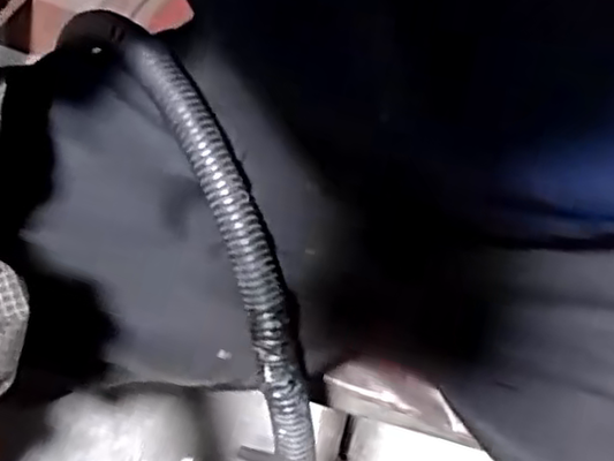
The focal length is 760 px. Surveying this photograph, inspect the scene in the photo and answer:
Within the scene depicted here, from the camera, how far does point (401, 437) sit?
2.265ft

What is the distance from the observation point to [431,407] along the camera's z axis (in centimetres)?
44.1

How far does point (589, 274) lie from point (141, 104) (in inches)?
8.58

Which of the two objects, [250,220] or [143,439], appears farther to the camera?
[143,439]

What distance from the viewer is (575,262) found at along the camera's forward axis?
0.343 m

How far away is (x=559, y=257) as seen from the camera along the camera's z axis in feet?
1.126

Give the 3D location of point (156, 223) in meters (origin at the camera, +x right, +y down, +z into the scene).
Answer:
(-0.071, -0.004, 0.350)

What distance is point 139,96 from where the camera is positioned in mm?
365

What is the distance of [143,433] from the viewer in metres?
0.685

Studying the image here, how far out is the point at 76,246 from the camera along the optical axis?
0.330 m

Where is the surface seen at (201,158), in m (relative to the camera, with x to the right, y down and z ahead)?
(-0.050, -0.034, 0.353)

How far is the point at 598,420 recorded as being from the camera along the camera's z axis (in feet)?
0.999

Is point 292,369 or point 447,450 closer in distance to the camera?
point 292,369

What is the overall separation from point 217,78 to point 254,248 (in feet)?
0.284

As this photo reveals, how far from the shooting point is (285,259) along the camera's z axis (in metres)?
0.369

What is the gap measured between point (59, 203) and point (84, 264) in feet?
0.098

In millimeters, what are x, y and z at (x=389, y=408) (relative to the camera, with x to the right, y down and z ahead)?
(48, 105, 448)

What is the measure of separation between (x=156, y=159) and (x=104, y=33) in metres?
0.082

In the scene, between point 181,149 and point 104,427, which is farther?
point 104,427

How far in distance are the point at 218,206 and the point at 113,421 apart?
0.421 metres

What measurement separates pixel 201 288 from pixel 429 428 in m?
0.173
